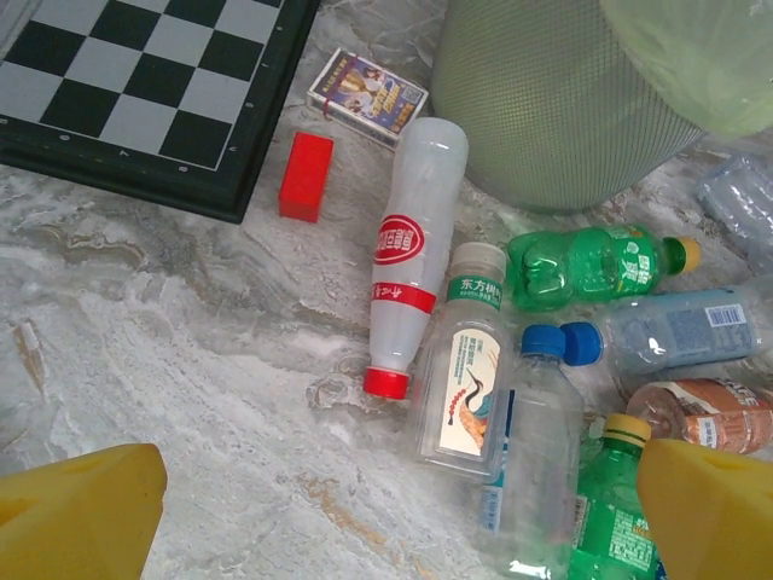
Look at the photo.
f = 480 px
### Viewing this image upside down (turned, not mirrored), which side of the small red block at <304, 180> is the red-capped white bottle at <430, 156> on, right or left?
left

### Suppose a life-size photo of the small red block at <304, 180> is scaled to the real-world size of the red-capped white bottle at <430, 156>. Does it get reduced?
no

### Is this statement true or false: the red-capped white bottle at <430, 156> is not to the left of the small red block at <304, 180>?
true

